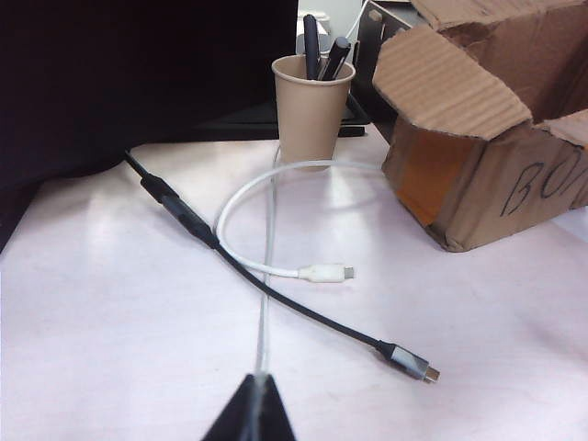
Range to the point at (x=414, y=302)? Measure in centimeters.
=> 28.7 cm.
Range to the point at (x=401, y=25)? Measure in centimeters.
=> 42.7 cm.
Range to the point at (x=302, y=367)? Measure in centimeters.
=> 24.0 cm.
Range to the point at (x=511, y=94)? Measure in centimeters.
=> 23.4 cm.
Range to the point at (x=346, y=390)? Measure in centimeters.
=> 23.1 cm.
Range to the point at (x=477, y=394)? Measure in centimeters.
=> 23.5 cm.
